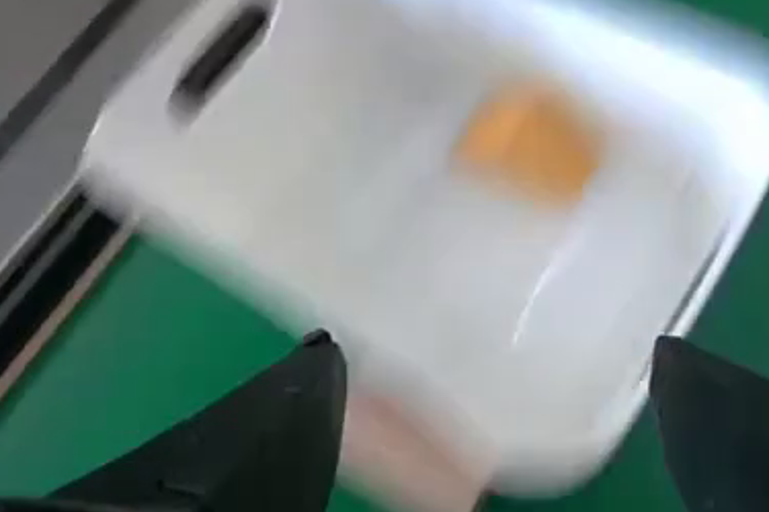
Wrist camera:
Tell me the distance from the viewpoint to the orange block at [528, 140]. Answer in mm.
It's about 252 mm away.
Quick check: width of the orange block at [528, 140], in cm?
Roughly 5.2 cm.
